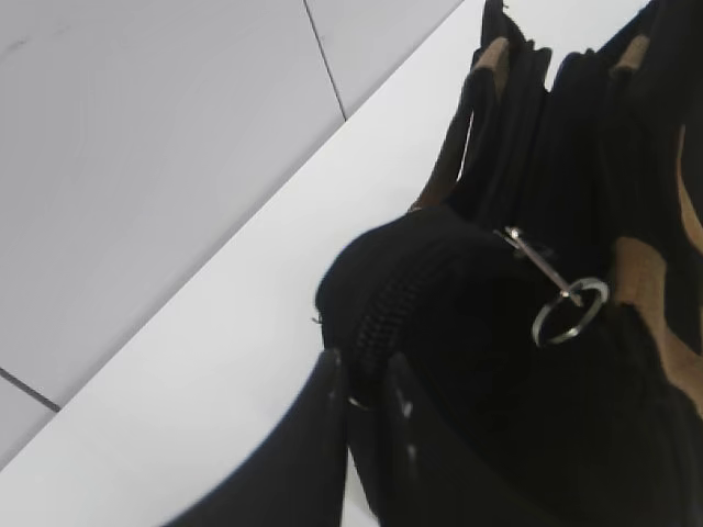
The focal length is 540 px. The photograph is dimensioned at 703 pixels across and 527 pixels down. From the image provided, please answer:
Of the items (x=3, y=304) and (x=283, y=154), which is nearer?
(x=3, y=304)

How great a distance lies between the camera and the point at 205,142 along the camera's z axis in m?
0.490

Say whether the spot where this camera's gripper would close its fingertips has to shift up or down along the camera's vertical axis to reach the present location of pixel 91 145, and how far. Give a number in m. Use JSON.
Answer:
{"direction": "up", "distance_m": 0.110}

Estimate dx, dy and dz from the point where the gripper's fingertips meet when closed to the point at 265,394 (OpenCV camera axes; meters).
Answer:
(-0.067, 0.074, 0.271)

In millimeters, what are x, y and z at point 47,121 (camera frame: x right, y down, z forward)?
(-216, -89, 382)

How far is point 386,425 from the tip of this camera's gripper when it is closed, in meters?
0.032

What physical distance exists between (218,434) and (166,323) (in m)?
0.127

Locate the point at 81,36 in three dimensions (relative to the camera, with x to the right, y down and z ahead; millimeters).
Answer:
(-192, -149, 383)

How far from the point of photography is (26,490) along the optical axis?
400 mm

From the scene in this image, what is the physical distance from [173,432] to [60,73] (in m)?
0.265

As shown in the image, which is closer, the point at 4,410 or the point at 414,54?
the point at 4,410

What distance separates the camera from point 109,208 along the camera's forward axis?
0.438 m

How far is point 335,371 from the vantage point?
10.4cm

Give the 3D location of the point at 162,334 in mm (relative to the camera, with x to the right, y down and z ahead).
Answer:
(-162, 73, 456)

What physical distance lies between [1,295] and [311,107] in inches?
13.24

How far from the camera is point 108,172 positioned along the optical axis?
0.428 m

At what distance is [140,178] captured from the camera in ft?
1.479

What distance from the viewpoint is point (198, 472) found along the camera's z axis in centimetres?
36.3

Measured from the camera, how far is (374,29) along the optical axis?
2.027ft

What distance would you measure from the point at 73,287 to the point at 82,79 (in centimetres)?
16.1

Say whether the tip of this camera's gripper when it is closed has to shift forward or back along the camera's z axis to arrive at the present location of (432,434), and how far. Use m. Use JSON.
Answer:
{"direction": "back", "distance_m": 0.037}

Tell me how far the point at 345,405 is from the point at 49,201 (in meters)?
0.385

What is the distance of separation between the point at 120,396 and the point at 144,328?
6.3cm

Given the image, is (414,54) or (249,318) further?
(414,54)

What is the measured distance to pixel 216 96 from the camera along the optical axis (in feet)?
1.589
